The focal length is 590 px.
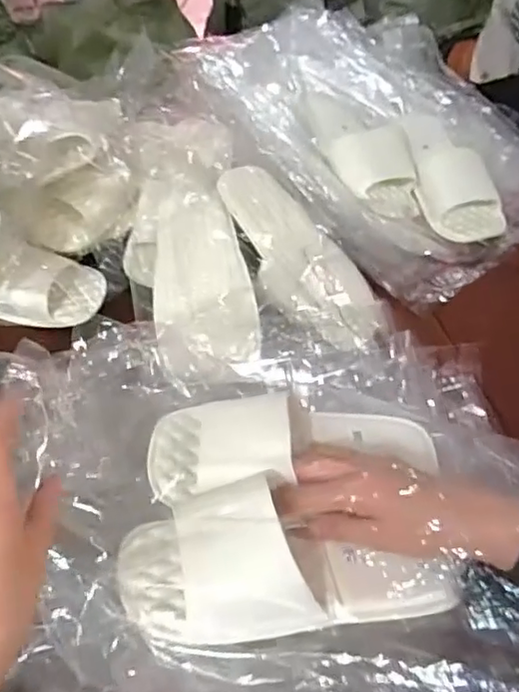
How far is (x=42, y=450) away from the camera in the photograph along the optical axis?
0.43 metres

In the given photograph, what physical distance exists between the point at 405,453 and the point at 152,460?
0.21m

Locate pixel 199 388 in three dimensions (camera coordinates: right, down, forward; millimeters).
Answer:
(-55, 39, 531)

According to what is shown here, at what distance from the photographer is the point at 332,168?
762mm

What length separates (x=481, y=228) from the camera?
2.474ft

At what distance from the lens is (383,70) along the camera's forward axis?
35.14 inches

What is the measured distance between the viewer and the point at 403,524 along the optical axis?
0.40 meters

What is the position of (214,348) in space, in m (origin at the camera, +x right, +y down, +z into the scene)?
(-0.043, 0.003, 0.550)

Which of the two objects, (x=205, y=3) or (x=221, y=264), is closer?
(x=221, y=264)

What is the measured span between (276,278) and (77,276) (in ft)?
0.71

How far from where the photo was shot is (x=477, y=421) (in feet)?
1.73

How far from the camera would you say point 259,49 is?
2.597 feet

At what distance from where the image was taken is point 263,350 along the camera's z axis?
0.56 metres

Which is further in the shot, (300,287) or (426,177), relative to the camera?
(426,177)

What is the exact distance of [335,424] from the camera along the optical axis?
511mm

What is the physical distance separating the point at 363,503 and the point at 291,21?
75.5cm

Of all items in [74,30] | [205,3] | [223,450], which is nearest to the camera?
[223,450]

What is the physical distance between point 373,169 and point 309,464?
0.47 meters

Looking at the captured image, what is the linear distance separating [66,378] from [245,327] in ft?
0.59

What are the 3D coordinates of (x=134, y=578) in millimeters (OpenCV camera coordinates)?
(-86, 159, 398)

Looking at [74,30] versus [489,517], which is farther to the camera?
[74,30]

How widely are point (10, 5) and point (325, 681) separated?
2349mm

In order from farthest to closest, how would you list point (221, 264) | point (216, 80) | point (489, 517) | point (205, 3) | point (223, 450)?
point (205, 3)
point (216, 80)
point (221, 264)
point (223, 450)
point (489, 517)
